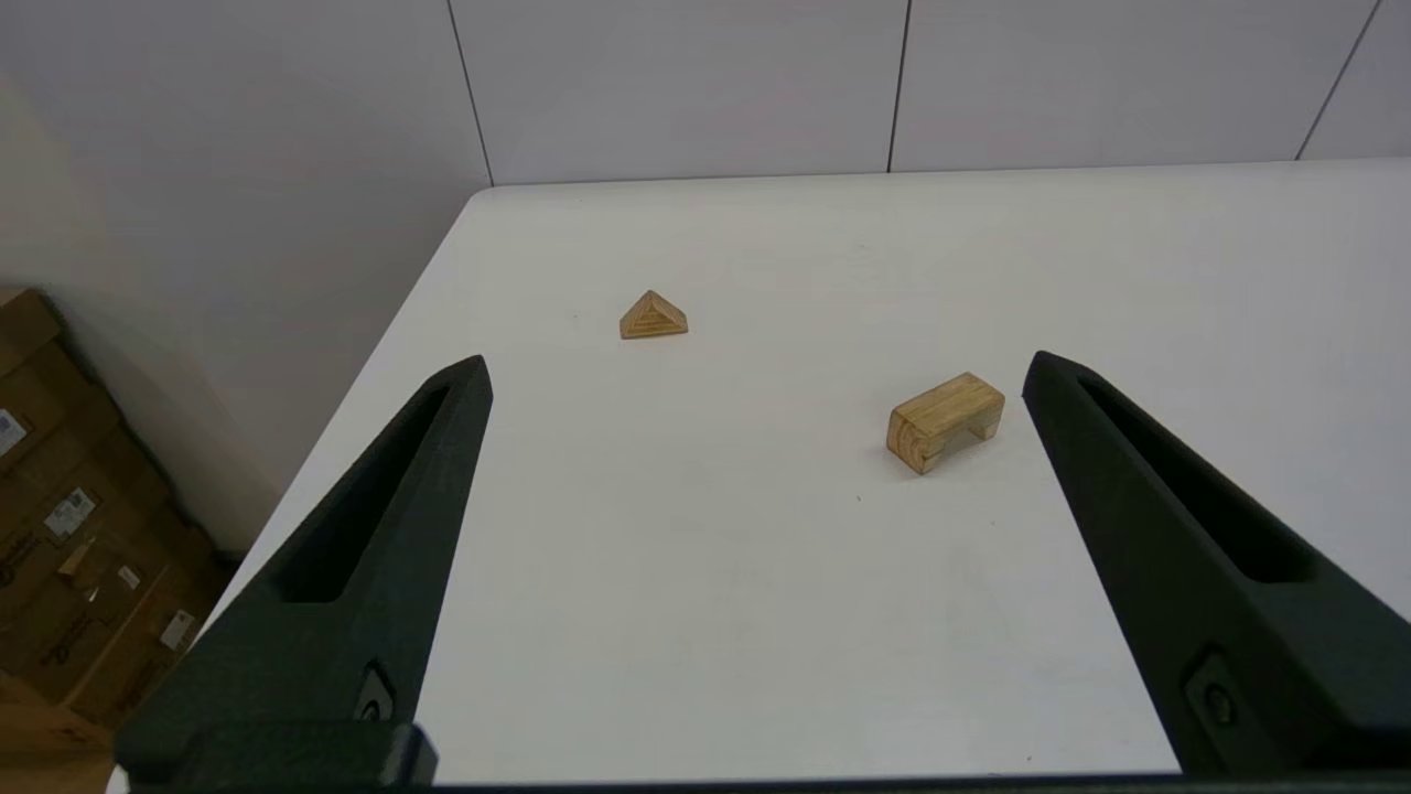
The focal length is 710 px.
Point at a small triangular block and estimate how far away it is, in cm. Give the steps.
Pixel: (654, 318)
Edges: (622, 316), (681, 310)
Apparent size = sqrt((681 - 622)^2 + (316 - 310)^2) = 59 px
True size ≈ 4.2 cm
Depth = focal length * true size / apparent size = 710 * 4.2 / 59 = 50.5 cm
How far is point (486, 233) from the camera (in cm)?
63.8
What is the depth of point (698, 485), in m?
0.40
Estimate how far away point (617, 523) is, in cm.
37.8
